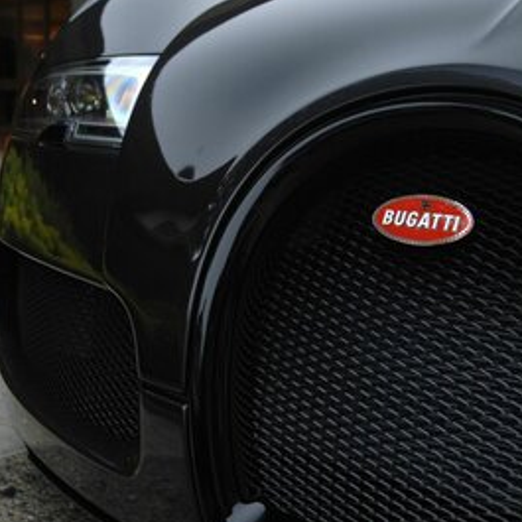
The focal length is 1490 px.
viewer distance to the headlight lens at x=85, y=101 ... 8.1 feet
